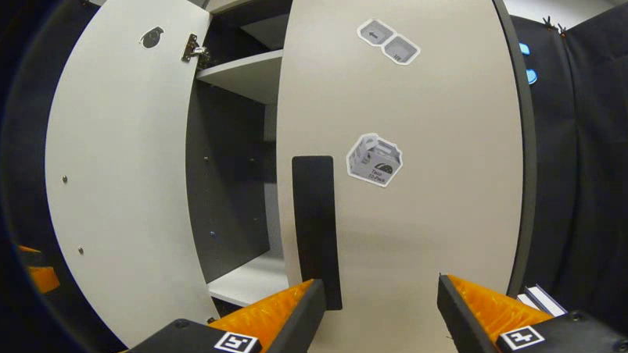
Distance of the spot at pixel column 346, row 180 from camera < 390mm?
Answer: yes
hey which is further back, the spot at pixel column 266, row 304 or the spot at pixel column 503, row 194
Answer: the spot at pixel column 503, row 194
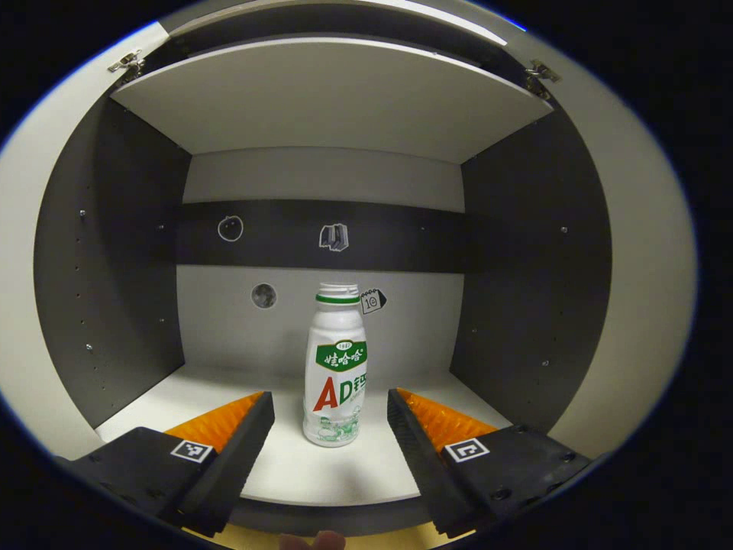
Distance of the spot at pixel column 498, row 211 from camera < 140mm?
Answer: no
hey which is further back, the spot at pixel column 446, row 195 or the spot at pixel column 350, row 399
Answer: the spot at pixel column 446, row 195
